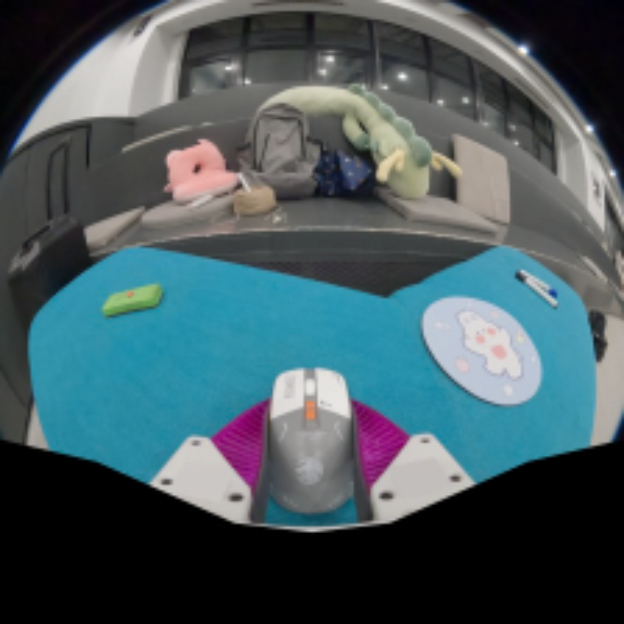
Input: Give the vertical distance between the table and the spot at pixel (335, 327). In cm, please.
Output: 0.0
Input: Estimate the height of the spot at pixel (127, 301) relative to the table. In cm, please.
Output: 2.1
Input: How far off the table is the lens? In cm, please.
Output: 18.5
